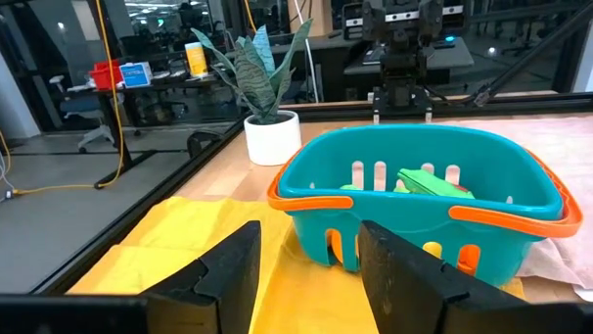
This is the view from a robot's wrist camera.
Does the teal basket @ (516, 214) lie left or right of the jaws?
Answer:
My answer: right.
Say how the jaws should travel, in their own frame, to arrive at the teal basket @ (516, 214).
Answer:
It's 14.7 cm to the right, 3.9 cm down and 9.5 cm forward in the gripper's frame.
